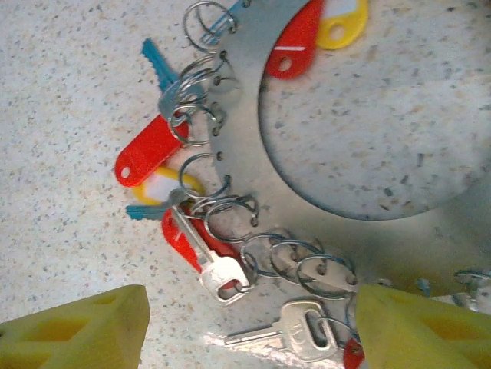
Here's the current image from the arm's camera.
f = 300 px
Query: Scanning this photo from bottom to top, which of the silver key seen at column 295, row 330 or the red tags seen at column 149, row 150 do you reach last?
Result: the red tags
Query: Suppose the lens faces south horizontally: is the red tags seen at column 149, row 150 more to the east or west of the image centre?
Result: east
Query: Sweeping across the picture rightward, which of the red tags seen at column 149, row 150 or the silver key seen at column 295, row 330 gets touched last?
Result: the silver key
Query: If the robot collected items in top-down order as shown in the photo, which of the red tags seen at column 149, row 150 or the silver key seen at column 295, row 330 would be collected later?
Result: the silver key
